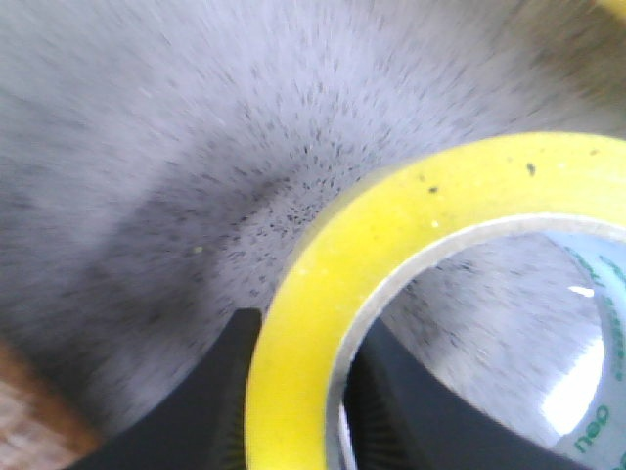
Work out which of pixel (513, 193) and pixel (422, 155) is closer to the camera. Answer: Pixel (513, 193).
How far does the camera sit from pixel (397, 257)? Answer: About 8.0 centimetres.
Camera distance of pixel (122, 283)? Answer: About 21.9 centimetres.
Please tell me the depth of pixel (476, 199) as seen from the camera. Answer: About 7.8 centimetres.
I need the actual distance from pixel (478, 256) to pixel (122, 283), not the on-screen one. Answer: About 16.0 centimetres.
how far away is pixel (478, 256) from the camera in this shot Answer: About 21.1 centimetres.
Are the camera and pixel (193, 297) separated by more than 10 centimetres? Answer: Yes.
